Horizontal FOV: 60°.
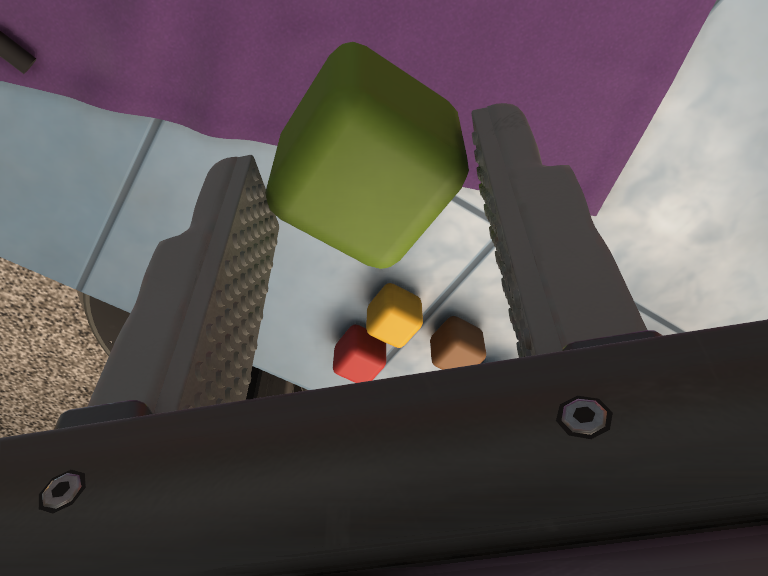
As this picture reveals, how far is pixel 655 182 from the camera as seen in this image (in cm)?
45.7

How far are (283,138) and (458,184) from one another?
0.041 m

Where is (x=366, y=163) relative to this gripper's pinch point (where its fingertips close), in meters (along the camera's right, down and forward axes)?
(0.000, 0.002, -0.020)

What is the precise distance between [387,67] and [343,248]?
0.040m

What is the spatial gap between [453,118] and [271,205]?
44mm

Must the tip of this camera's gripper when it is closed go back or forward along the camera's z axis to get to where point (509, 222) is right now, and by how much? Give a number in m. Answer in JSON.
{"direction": "back", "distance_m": 0.043}

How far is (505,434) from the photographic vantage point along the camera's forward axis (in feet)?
0.197

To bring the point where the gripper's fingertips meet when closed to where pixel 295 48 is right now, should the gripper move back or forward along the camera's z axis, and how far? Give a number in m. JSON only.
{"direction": "forward", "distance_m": 0.247}

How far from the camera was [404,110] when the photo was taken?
131 mm

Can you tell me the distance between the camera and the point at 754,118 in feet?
1.404

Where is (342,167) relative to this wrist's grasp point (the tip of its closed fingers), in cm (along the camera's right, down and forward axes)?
(-0.5, 0.3, -2.0)

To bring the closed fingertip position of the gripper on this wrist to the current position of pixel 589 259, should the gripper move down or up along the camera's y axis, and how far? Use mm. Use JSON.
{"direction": "down", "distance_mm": 22}

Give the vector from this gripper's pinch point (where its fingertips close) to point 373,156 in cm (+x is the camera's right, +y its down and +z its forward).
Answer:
(0.1, 0.1, -2.1)

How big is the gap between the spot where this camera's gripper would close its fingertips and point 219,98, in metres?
0.293

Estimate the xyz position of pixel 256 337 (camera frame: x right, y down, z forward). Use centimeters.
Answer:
(-2.4, 0.9, 12.8)

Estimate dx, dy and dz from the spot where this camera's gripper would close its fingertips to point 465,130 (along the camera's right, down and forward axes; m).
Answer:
(0.055, -0.075, 0.279)

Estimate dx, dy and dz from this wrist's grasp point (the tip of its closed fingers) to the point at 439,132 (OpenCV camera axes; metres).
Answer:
(0.014, -0.005, -0.016)

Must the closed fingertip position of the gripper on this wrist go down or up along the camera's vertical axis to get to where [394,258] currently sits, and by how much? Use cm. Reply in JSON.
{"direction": "down", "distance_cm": 2.0}

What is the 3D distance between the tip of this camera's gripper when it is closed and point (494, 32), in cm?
27.9

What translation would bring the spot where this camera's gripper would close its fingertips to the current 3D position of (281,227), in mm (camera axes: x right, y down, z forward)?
(-70, -17, 331)
